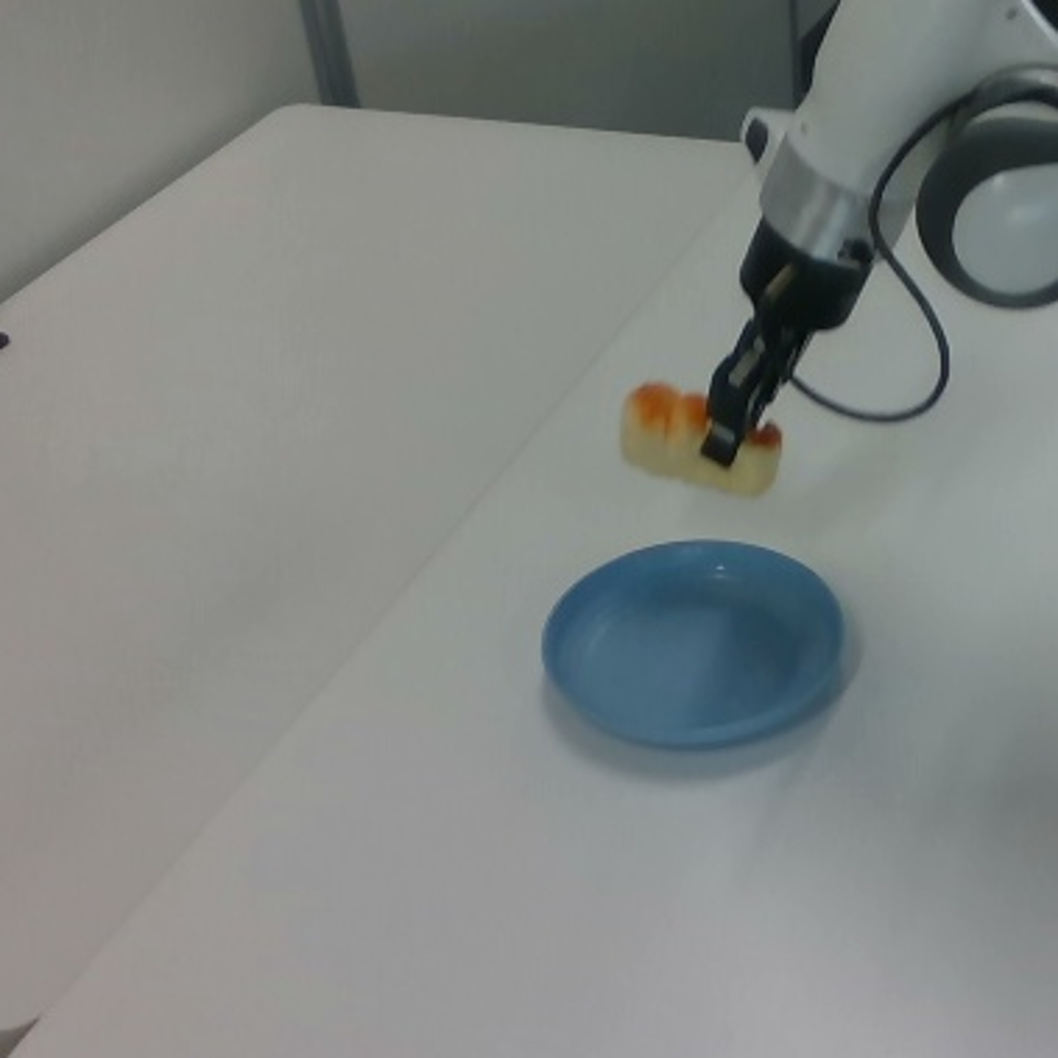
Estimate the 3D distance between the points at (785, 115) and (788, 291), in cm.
10.9
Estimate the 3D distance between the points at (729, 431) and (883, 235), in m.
0.178
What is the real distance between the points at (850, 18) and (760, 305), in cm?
18.4
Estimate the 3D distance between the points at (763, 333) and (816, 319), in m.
0.034
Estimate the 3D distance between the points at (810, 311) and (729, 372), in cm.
6.1
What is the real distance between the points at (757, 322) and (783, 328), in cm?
1.6
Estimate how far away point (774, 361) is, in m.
1.061
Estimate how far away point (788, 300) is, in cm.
101.8
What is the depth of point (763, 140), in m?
1.024
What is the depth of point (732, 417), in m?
1.071
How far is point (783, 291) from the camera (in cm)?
101.5
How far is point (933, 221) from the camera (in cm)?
88.3
